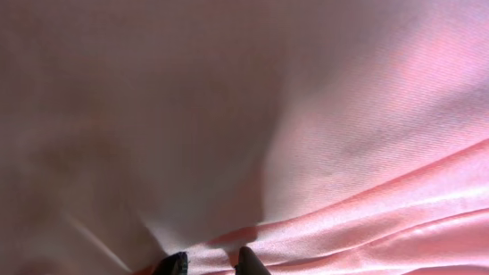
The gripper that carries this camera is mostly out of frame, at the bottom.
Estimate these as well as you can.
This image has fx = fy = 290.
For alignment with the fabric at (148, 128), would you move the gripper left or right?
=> Pretty sure it's left.
